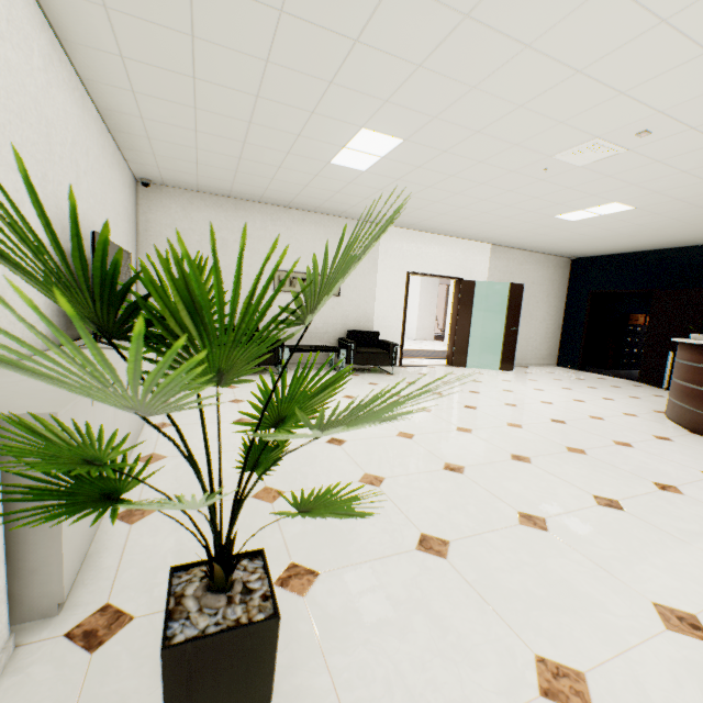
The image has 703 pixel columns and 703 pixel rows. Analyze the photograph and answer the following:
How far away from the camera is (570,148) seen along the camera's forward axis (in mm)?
3580

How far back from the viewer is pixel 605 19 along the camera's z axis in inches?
80.4

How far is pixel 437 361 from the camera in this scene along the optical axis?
916 centimetres

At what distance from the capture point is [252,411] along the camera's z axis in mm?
3986

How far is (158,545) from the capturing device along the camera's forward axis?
69.2 inches

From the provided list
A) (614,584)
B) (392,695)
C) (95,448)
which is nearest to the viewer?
(95,448)

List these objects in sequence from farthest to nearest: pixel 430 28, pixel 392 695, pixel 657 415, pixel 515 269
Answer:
pixel 515 269, pixel 657 415, pixel 430 28, pixel 392 695

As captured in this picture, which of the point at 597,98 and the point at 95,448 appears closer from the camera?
the point at 95,448

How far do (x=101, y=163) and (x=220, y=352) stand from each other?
4303mm

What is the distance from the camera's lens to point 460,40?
2.27m

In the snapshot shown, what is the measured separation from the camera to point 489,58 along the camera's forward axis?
95.2 inches

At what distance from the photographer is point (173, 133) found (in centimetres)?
387

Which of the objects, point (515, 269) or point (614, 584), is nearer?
point (614, 584)

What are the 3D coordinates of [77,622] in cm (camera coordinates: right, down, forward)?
(-103, 102, 132)

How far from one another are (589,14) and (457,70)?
81 centimetres

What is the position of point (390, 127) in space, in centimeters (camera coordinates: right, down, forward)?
(38, -218, 343)

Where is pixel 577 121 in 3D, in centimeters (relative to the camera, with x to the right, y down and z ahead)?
(199, -202, 309)

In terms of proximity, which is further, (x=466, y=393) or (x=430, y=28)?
(x=466, y=393)

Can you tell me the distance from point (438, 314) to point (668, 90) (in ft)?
62.9

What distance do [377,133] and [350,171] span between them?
1.10 metres

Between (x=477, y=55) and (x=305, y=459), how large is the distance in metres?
3.17

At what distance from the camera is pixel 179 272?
0.52 m

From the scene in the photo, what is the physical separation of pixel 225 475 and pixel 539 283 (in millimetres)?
9414
